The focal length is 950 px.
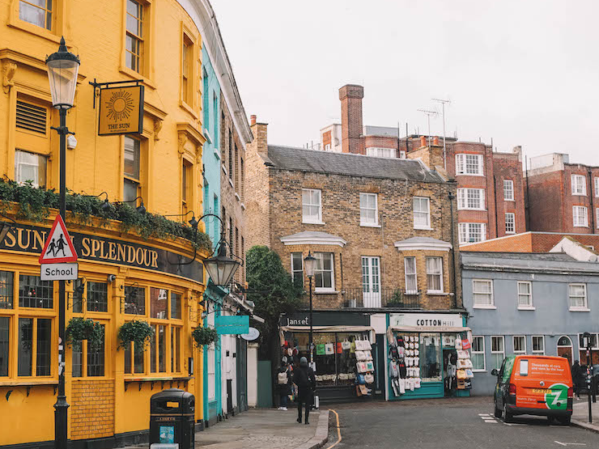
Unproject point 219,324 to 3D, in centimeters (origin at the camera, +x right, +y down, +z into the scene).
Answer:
(-190, 239, 2280)

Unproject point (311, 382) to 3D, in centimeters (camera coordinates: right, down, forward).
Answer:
(33, 436, 2633)

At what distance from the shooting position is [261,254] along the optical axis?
41.4 m

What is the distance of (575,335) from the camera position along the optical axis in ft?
161

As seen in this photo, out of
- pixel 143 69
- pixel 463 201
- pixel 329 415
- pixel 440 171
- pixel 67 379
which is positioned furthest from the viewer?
pixel 463 201

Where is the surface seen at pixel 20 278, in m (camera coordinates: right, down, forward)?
(-4.79, 0.93, 16.51)

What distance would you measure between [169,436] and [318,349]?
1129 inches

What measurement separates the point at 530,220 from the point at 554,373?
48.0m

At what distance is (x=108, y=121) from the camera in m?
17.9

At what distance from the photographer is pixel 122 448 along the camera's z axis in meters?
18.0

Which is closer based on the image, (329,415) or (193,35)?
(193,35)

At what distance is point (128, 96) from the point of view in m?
17.8

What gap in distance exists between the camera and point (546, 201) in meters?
70.5

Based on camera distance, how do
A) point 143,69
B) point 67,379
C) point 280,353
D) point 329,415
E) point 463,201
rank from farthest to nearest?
point 463,201 > point 280,353 > point 329,415 > point 143,69 > point 67,379

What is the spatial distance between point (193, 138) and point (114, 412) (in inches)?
285

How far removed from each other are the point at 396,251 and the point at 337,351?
19.8 feet

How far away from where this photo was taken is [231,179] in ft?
108

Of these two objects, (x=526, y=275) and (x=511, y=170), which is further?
(x=511, y=170)

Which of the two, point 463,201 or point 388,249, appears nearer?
point 388,249

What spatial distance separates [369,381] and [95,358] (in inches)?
1030

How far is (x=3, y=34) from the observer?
54.5 feet

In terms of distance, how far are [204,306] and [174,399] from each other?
10776 mm

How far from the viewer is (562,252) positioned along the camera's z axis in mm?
54999
